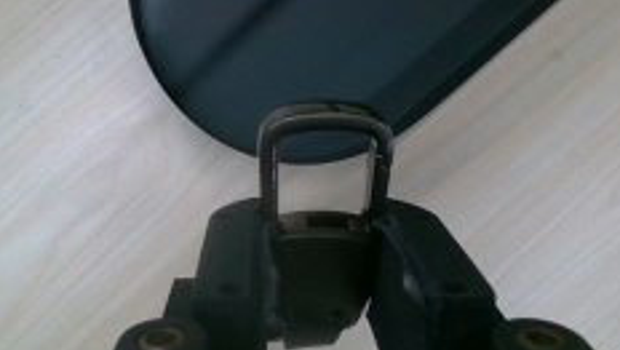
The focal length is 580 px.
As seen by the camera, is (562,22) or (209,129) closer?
(209,129)

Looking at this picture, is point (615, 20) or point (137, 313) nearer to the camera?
point (137, 313)

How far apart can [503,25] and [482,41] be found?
13 millimetres

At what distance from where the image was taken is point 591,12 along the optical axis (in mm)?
302

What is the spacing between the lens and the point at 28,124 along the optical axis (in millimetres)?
266

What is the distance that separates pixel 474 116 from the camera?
11.70 inches

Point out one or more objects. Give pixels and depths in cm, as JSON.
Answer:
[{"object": "tray", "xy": [287, 12], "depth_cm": 28.0}]

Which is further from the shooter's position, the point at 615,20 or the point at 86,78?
the point at 615,20

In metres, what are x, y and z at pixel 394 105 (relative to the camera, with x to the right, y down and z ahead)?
(0.040, -0.033, 0.291)

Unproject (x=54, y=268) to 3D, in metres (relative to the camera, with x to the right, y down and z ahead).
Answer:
(-0.125, 0.046, 0.272)

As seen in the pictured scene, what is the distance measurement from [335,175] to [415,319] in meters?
0.209

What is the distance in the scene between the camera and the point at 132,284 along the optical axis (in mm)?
278

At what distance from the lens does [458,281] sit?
0.081m

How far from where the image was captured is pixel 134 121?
0.896ft

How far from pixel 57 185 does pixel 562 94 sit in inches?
9.96

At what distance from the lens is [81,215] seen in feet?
0.893

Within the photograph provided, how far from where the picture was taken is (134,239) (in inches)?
10.90

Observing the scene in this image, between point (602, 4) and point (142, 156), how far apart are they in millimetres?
238
